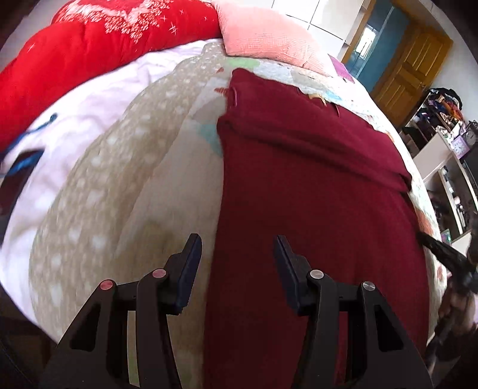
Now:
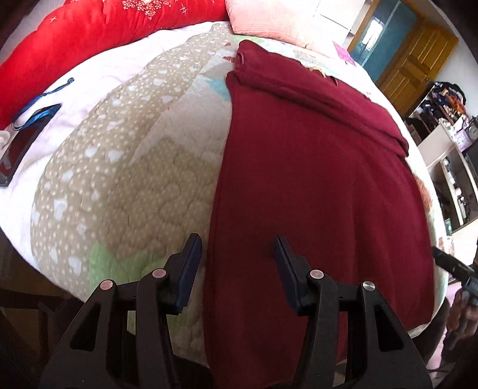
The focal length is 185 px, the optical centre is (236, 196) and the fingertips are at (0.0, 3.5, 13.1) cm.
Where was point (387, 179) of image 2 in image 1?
[389, 222]
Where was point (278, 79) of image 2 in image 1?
[275, 122]
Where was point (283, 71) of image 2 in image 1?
[279, 108]
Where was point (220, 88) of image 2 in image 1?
[211, 138]
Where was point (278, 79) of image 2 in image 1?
[275, 121]
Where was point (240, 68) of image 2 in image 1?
[233, 113]
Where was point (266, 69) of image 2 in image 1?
[261, 108]
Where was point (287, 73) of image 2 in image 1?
[284, 109]
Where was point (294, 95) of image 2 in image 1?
[291, 143]
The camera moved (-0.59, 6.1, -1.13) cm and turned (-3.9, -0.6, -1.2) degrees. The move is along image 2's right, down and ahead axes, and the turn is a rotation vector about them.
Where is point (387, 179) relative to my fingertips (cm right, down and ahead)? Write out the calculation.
In image 1: (389, 222)
Lens distortion: too large to triangulate
Depth ≈ 19.2 cm
Right of the camera ≈ 21.1 cm
Down from the camera ≈ -2.4 cm
Offset = (right, down, depth) - fingertips = (21.1, -2.4, 19.2) - (0.0, 3.5, 13.1) = (21.1, -5.9, 6.1) cm
Would the fingertips close on that exact spot? no
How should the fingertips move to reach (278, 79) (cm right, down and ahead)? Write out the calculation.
In image 1: (275, 122)
Lens distortion: too large to triangulate
Depth ≈ 22.0 cm
Right of the camera ≈ 6.0 cm
Down from the camera ≈ -16.6 cm
Offset = (right, down, depth) - fingertips = (6.0, -16.6, 22.0) - (0.0, 3.5, 13.1) = (6.0, -20.1, 8.9) cm
Would the fingertips close on that exact spot? no
